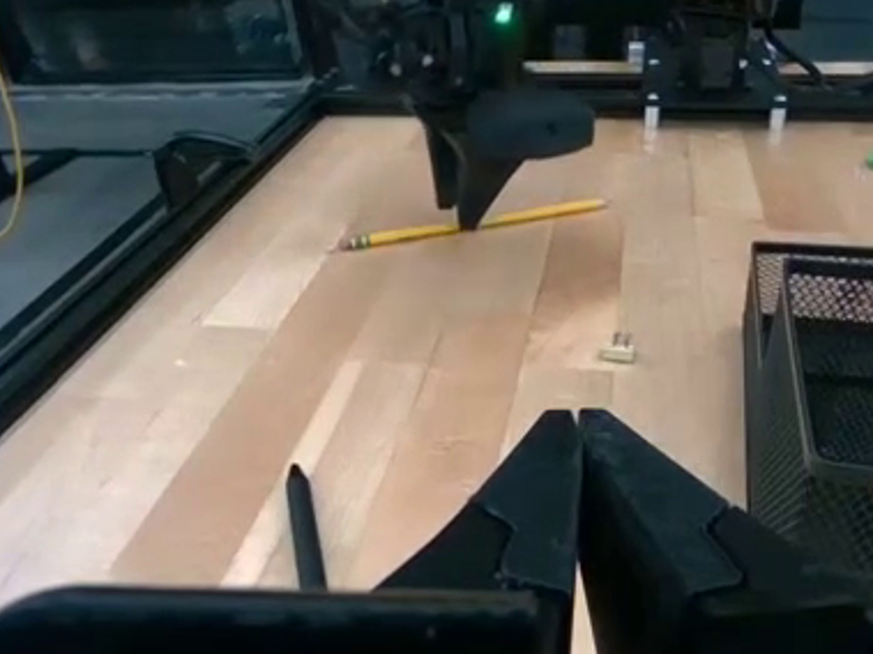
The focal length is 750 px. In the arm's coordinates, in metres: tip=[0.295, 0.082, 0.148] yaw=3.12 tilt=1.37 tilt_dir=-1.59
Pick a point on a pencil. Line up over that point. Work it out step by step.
Pencil: at (452, 229)
Spot straight below the gripper: below the image
Gap right in the image ≈ -0.054 m
Gap up in the image ≈ 0.387 m
Image right, in the arm's axes = (cos(yaw), sin(yaw)) = (cos(3.12), sin(3.12)) = (-1.000, 0.022)
Image up, in the arm's axes = (-sin(yaw), cos(yaw)) = (-0.022, -1.000)
Move = gap right × image right + gap up × image up = -0.054 × (-1.000, 0.022) + 0.387 × (-0.022, -1.000) = (0.045, -0.388) m
Target = tip + move = (0.295, 0.082) + (0.045, -0.388) = (0.340, -0.306) m
Length of the move = √(0.045² + (-0.388)²) = 0.391 m
Lined up before the move (within 0.02 m)? 0.391 ≥ 0.02, so no
